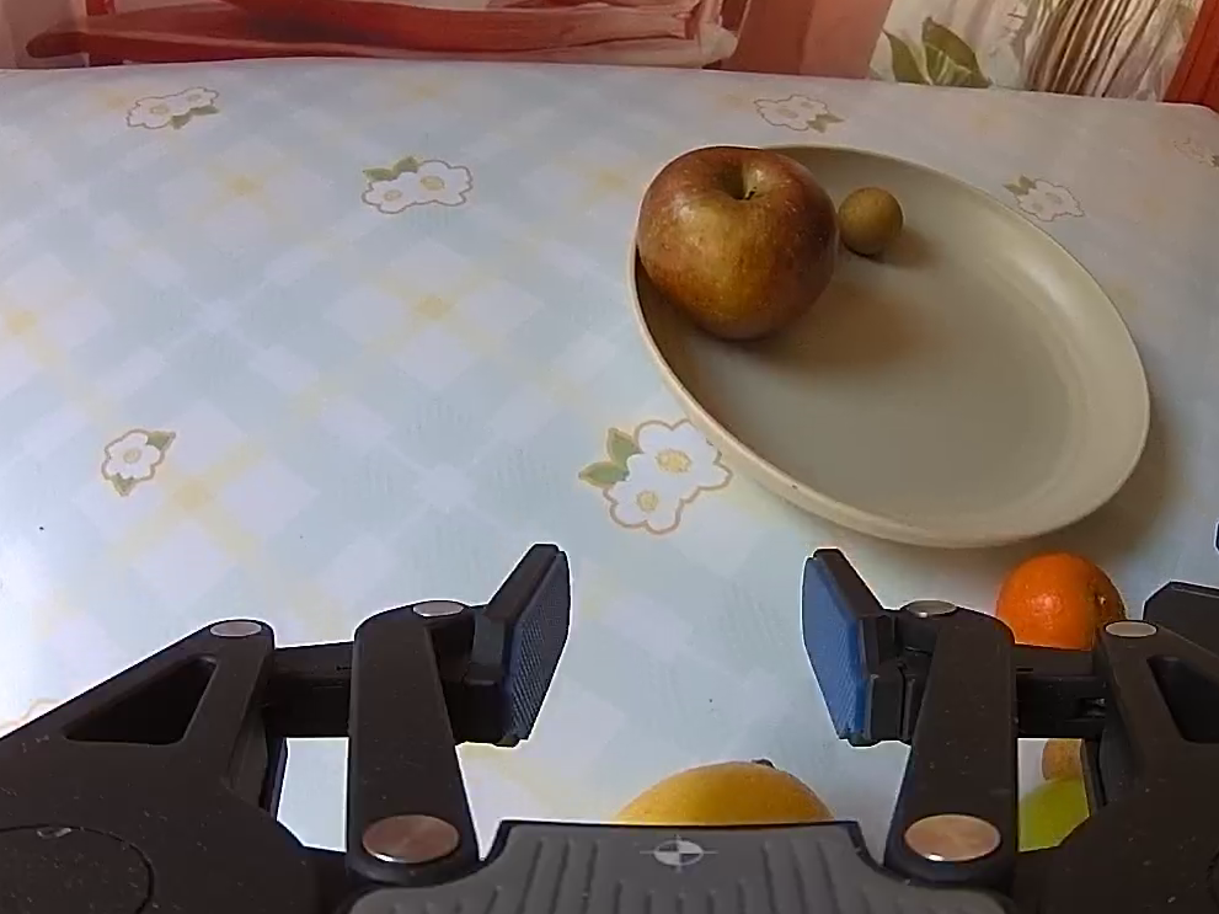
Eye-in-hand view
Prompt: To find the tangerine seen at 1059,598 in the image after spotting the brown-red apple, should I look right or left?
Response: Right.

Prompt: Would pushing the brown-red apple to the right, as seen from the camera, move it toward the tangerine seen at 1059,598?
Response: Yes.

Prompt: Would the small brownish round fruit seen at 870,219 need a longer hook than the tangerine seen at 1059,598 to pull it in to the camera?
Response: Yes.

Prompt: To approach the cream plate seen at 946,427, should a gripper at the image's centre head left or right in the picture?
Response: Right.

